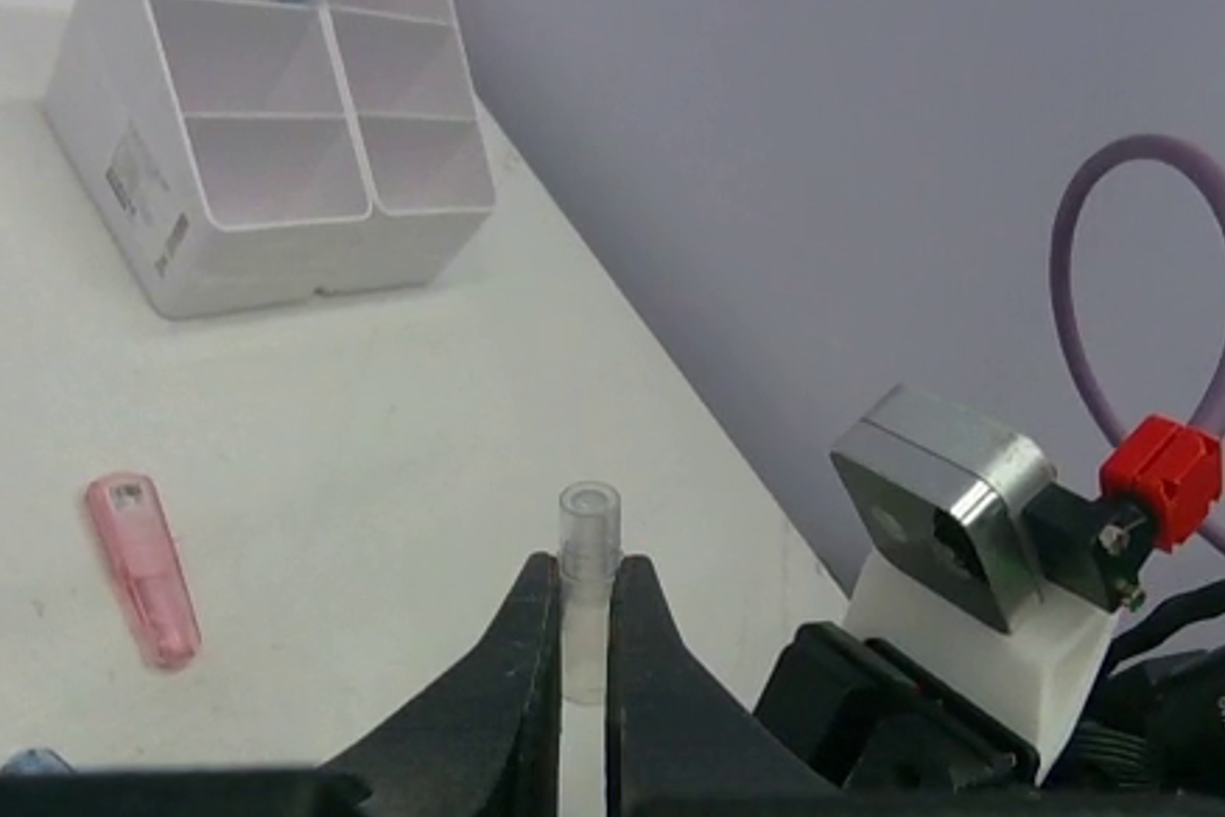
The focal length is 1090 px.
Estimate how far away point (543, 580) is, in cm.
13.4
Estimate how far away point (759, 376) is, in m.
0.802
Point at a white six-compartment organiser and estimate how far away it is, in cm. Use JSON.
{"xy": [124, 113], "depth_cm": 49.8}
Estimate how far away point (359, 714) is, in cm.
47.5
